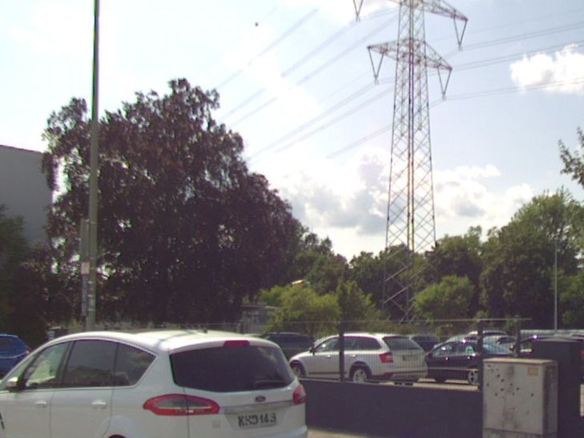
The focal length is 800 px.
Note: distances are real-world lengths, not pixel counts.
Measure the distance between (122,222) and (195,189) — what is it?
844cm

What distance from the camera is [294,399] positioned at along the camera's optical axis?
7510 mm

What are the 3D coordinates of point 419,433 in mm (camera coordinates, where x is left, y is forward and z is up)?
(-1643, 9967, -2676)

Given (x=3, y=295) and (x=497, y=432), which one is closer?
(x=497, y=432)

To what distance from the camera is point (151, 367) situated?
712 cm

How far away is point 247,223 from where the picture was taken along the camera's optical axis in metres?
40.9

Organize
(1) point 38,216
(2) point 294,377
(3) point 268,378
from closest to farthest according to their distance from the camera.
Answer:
1. (3) point 268,378
2. (2) point 294,377
3. (1) point 38,216

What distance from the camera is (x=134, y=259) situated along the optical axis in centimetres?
4303

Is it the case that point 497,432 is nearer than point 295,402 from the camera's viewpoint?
No

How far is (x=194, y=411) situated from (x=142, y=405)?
49 centimetres

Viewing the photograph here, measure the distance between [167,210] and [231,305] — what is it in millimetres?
7983

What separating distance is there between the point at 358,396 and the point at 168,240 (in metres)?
31.1

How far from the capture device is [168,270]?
40.5m

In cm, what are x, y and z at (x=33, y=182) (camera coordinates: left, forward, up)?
(1535, 4998, 193)

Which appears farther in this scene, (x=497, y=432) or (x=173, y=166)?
(x=173, y=166)

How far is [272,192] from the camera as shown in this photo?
43.2 m

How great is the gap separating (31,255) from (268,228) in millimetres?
13606

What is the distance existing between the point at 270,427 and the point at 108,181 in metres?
36.3

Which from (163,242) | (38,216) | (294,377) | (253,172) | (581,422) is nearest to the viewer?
(294,377)

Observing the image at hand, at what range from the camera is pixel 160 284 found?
137 feet

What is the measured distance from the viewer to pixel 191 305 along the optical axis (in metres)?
42.7

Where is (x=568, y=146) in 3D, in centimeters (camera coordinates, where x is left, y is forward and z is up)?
(-371, 1060, 94)

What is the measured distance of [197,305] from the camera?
147ft
